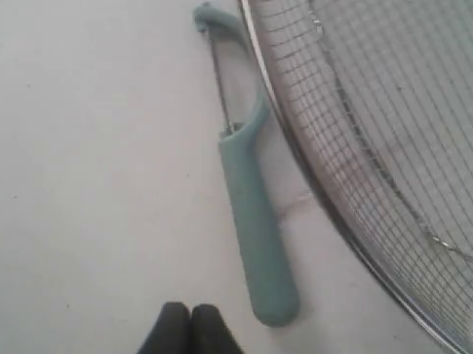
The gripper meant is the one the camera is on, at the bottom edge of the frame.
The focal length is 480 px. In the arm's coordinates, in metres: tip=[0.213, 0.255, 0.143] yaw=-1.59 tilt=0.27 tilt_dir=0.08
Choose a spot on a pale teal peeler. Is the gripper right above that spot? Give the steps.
Pale teal peeler: pixel (273, 293)
Where the gripper would land: (195, 254)
Gap right in the picture ~ 0.038 m
Gap up in the picture ~ -0.014 m
Picture right, in the arm's axes = (cos(yaw), sin(yaw)) = (cos(-1.59), sin(-1.59)) = (-0.019, -1.000)
Picture up, in the arm's axes = (-sin(yaw), cos(yaw)) = (1.000, -0.019)
Move = gap right * picture right + gap up * picture up = 0.038 * (-0.019, -1.000) + (-0.014) * (1.000, -0.019) = (-0.015, -0.038) m
Target = tip + move = (0.213, 0.255) + (-0.015, -0.038) = (0.198, 0.217) m
Distance to move = sqrt((-0.015)**2 + (-0.038)**2) = 0.041 m
Lined up (within 0.02 m)? 0.041 >= 0.02, so no
